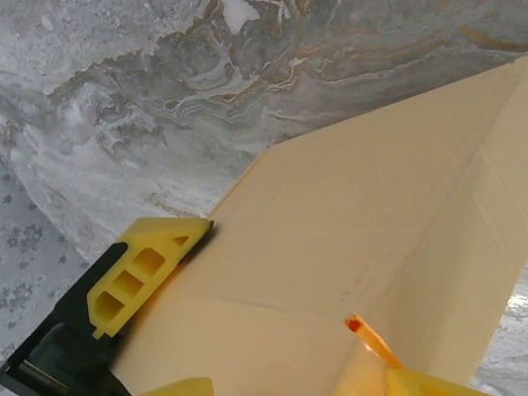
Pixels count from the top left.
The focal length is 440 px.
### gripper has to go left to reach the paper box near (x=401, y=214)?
no

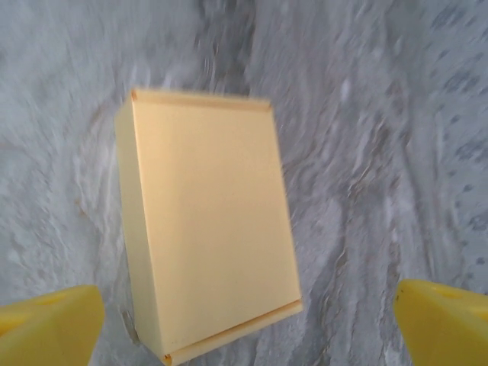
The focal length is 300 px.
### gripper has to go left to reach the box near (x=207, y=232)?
yes

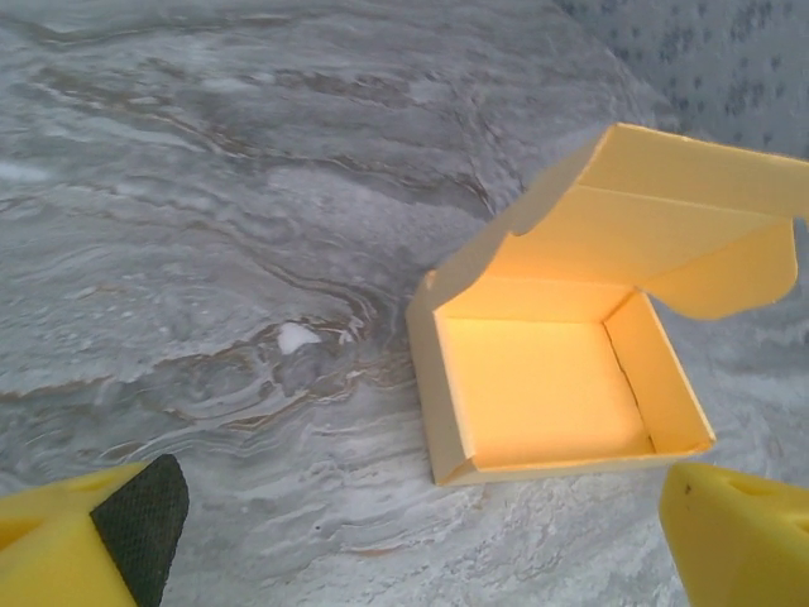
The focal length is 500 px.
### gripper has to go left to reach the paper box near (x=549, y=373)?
no

